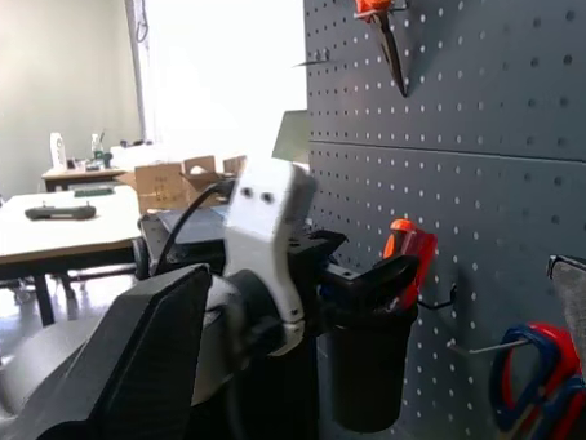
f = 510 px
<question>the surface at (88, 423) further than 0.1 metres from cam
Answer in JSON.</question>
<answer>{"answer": false}</answer>
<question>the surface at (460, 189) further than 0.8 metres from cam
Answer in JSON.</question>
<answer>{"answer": false}</answer>
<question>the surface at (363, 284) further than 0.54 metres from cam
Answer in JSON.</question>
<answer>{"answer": false}</answer>
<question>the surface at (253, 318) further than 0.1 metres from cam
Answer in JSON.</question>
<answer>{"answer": true}</answer>
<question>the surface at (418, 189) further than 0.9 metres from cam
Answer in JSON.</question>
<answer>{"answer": false}</answer>
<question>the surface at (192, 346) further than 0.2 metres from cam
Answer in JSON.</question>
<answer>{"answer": false}</answer>
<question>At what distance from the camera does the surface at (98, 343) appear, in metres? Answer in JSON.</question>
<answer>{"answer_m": 0.074}</answer>
